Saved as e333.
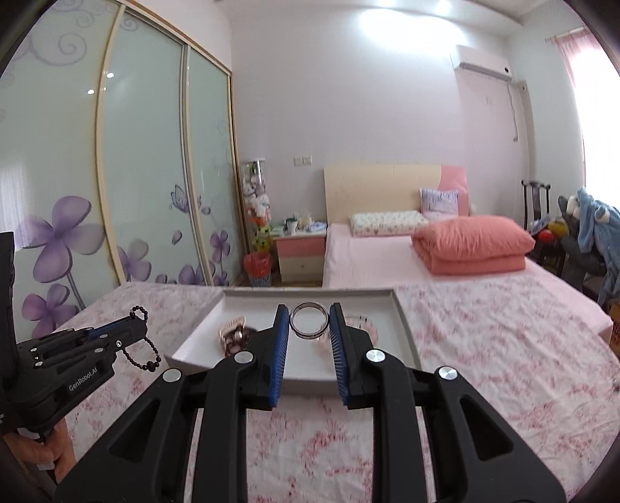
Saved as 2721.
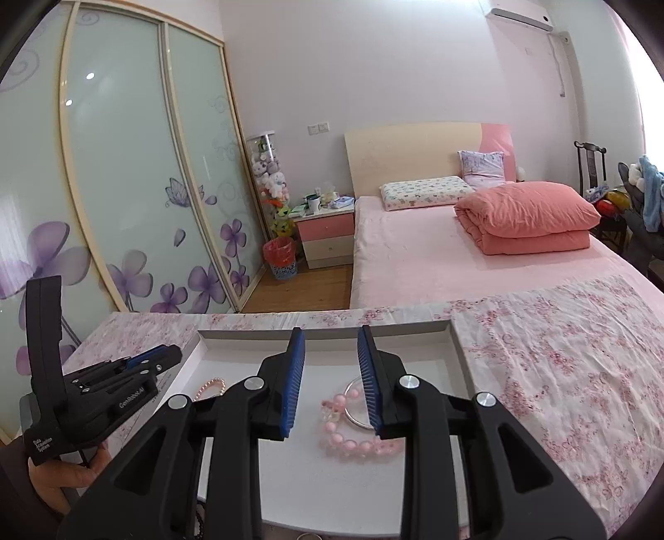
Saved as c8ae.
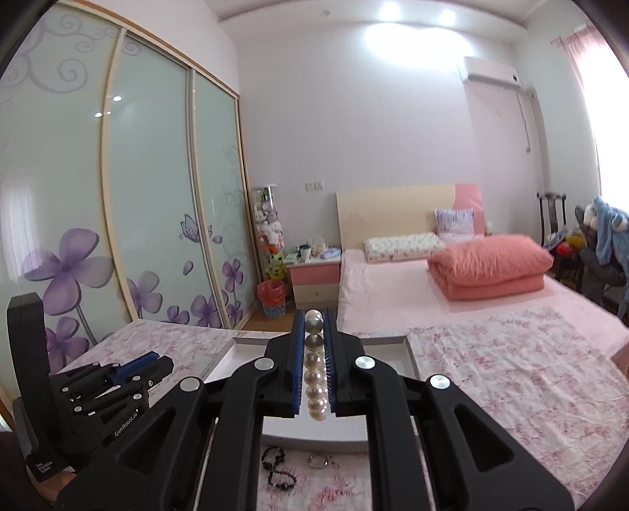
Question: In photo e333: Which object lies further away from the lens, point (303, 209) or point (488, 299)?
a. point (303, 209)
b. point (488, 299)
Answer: a.

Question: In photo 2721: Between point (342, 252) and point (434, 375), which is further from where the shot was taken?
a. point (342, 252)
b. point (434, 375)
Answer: a.

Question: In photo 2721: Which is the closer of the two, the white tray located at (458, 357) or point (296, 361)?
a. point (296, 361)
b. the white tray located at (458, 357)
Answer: a.

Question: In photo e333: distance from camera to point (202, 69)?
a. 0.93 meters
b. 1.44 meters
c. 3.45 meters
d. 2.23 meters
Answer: b.

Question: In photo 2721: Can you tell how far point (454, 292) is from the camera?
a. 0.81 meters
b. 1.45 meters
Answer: a.

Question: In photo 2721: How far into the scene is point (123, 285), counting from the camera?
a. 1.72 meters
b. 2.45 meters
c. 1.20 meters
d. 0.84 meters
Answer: d.

